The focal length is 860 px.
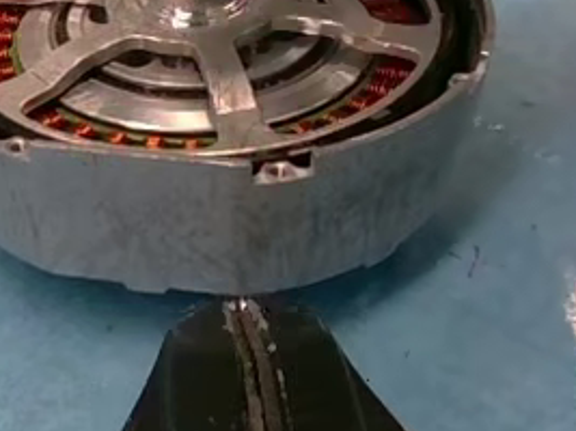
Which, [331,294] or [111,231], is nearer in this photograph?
[111,231]

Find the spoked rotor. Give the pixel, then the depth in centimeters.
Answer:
(199, 37), 13.5 centimeters

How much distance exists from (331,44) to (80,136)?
4.7cm

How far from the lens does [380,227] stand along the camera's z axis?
5.02 inches

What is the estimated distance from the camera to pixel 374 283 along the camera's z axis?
0.140 meters

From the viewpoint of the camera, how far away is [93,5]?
144mm

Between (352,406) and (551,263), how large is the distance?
0.259ft

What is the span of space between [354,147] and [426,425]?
4.0 cm

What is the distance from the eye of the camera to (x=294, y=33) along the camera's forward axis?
0.467ft

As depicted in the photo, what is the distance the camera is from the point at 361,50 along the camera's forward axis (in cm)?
14.0

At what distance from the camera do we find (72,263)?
12.1cm

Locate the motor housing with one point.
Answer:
[195, 205]

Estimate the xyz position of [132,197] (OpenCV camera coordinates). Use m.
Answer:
(-0.021, -0.002, 0.112)

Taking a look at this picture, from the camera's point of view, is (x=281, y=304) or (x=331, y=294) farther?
(x=331, y=294)

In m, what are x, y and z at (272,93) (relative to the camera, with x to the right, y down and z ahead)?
(-0.003, -0.018, 0.130)

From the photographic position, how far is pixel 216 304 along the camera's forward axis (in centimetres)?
9.6

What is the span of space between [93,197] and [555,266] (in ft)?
0.253

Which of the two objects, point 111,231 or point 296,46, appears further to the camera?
point 296,46

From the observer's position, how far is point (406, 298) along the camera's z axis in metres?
0.138
